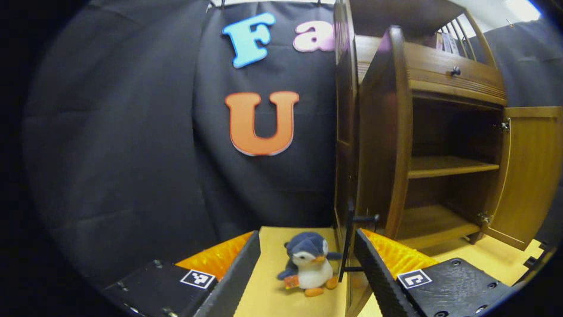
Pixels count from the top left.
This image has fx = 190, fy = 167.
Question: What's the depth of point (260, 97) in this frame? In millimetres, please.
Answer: Looks like 749 millimetres.

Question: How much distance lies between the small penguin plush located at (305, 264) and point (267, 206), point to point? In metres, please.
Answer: Straight line: 0.458 metres.

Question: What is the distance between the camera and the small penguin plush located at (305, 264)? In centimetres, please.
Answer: 36.3 centimetres from the camera.

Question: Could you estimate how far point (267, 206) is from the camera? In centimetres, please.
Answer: Roughly 80.7 centimetres.

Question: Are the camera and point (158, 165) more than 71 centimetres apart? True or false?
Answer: False

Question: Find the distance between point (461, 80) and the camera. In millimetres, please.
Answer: Roughly 282 millimetres from the viewpoint.

